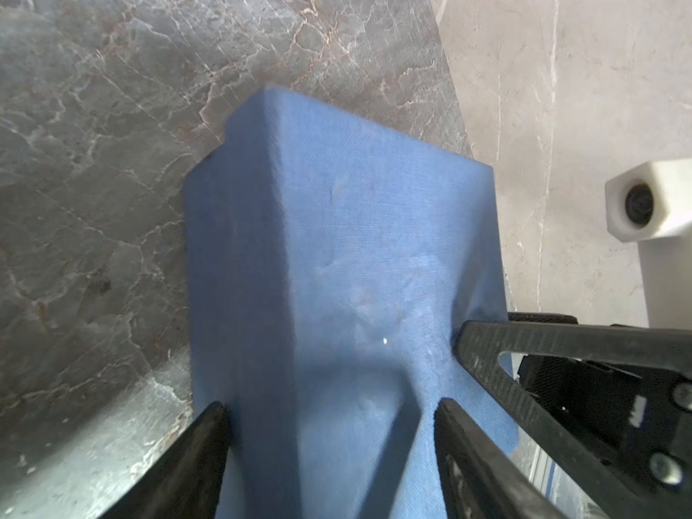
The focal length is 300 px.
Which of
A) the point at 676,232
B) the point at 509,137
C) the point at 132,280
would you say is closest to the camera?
the point at 132,280

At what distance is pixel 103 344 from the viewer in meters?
0.103

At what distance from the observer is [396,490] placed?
0.292 ft

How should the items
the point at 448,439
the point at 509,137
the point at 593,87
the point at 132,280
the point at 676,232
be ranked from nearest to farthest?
the point at 448,439 < the point at 132,280 < the point at 676,232 < the point at 593,87 < the point at 509,137

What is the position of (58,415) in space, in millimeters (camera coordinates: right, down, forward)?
(-92, 47, 95)

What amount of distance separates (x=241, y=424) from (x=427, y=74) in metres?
0.291

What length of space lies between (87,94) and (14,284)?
64mm

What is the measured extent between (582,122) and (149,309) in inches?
15.63

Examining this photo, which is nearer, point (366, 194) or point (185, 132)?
point (366, 194)

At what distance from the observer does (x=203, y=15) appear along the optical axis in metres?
0.131

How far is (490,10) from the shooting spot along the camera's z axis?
0.990 ft

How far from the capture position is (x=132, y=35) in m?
0.111

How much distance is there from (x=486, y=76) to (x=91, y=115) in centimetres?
36.2

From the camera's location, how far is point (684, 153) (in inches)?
11.12

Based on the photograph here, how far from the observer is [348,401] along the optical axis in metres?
0.080

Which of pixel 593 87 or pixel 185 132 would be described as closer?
pixel 185 132

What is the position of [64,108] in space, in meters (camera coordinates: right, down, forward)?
(-0.096, -0.048, 0.097)

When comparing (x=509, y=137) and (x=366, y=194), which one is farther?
(x=509, y=137)

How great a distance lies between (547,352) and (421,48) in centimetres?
25.5

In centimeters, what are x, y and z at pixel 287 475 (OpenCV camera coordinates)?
(-1.4, 4.6, 7.1)

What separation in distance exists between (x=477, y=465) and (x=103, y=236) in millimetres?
130

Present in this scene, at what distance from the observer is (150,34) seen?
0.116 m

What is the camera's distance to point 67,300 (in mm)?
97
